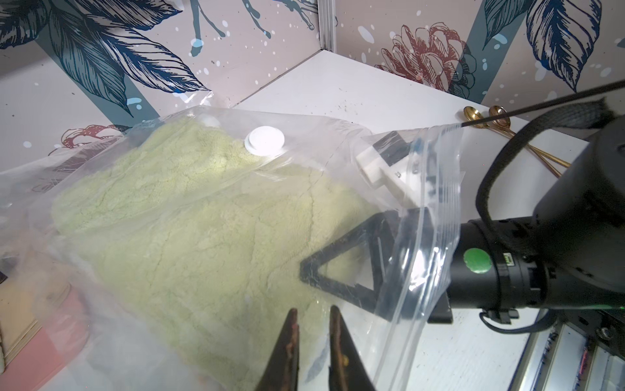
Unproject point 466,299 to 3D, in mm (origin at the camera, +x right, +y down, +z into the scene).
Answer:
(99, 65, 139)

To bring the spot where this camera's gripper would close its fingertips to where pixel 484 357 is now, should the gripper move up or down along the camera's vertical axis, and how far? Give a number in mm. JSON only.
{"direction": "down", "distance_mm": 132}

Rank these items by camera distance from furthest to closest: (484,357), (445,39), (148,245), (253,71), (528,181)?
(253,71) > (445,39) > (528,181) > (484,357) > (148,245)

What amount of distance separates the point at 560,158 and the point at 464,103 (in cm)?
20.0

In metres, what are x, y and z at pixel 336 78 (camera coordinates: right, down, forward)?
(0.073, -0.306, 0.634)

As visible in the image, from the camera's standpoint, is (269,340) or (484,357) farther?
(484,357)

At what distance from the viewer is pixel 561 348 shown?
0.253 metres

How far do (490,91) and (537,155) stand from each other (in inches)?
8.42

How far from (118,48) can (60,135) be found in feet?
0.643

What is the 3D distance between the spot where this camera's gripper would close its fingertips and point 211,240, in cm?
14.6

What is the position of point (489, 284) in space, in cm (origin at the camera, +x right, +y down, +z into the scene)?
(11.0, 5.4, 13.5)

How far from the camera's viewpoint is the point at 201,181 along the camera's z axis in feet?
0.818

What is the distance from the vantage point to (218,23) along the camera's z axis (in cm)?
53.3

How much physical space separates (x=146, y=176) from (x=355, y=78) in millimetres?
562

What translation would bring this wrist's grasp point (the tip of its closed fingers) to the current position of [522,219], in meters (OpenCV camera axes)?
(0.154, -0.031, 0.064)

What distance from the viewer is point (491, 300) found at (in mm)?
136

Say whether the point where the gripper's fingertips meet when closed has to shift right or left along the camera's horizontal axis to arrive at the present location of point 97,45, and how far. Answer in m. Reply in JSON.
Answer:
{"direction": "left", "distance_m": 0.401}

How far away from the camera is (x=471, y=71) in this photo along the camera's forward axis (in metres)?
0.537

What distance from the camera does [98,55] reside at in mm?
417

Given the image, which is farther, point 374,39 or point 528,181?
point 374,39

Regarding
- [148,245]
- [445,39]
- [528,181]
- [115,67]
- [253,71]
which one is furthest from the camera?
[253,71]

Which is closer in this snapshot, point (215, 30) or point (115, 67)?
point (115, 67)

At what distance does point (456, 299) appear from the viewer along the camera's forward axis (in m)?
0.140

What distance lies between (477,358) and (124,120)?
0.734m

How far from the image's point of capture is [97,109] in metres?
0.449

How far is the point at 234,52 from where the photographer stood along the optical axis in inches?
23.12

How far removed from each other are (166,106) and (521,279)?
2.200 ft
